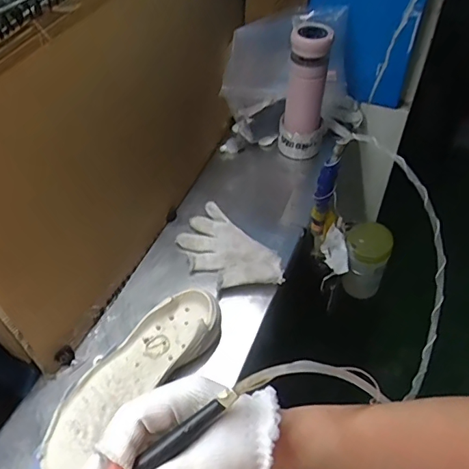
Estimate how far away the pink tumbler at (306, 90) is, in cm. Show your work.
Endpoints: (315, 22), (298, 160)
Real size ≈ 24.9 cm
Apparent size = √((315 - 298)² + (160 - 22)²) = 139 px
Focal length ≈ 470 px
Depth = focal length · real size / apparent size = 470 · 24.9 / 139 = 84.2 cm
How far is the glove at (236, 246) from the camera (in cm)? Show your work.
Endpoints: (195, 216), (278, 284)
Real size ≈ 16.5 cm
Apparent size = √((278 - 195)² + (284 - 216)²) = 107 px
Depth = focal length · real size / apparent size = 470 · 16.5 / 107 = 72.5 cm
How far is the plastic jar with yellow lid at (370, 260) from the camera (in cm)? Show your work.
Endpoints: (371, 221), (364, 299)
Real size ≈ 14.0 cm
Apparent size = √((371 - 364)² + (299 - 221)²) = 78 px
Depth = focal length · real size / apparent size = 470 · 14.0 / 78 = 84.4 cm
